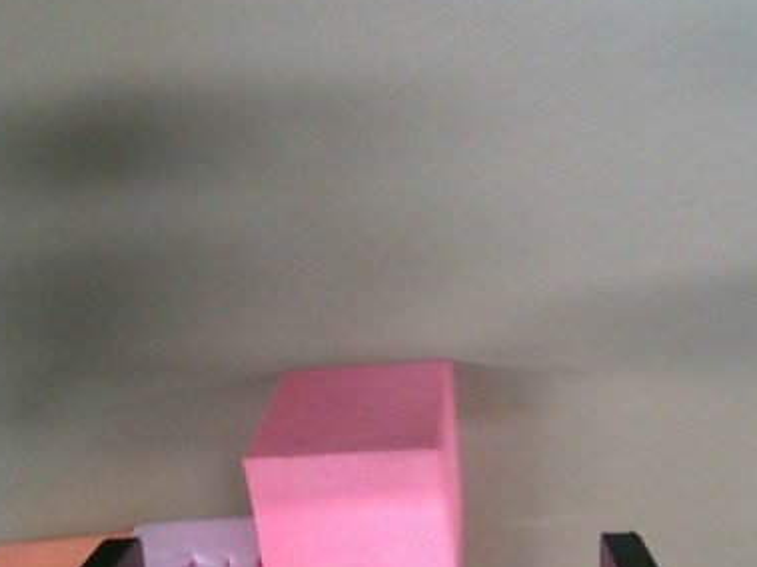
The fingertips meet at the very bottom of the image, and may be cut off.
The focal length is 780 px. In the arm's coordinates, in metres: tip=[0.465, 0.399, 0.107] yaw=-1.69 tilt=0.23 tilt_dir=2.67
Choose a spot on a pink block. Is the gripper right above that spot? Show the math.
Pink block: at (352, 474)
Going straight down, the gripper lands at: (418, 328)
Offset right in the image ≈ -0.014 m
Offset up in the image ≈ -0.018 m
Image right, in the arm's axes = (cos(yaw), sin(yaw)) = (cos(-1.69), sin(-1.69)) = (-0.119, -0.993)
Image up, in the arm's axes = (-sin(yaw), cos(yaw)) = (0.993, -0.119)
Move = offset right · image right + offset up · image up = -0.014 · (-0.119, -0.993) + (-0.018) · (0.993, -0.119) = (-0.016, 0.016) m
Goal = tip + move = (0.465, 0.399) + (-0.016, 0.016) = (0.449, 0.415) m
Length of the move = √((-0.016)² + 0.016²) = 0.023 m
Lined up (within 0.02 m)? 0.023 ≥ 0.02, so no
